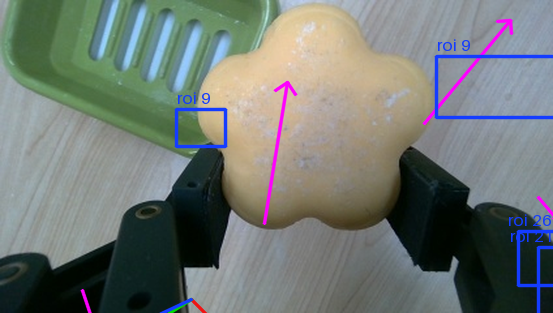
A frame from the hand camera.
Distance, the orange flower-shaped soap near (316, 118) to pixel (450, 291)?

~167mm

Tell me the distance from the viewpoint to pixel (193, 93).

~160mm

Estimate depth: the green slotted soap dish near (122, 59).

~163mm

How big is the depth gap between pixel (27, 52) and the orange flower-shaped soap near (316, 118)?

~83mm

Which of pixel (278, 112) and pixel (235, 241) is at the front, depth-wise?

pixel (278, 112)

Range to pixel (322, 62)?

~63mm

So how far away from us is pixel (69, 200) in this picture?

~188mm

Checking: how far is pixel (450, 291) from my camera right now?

~169mm

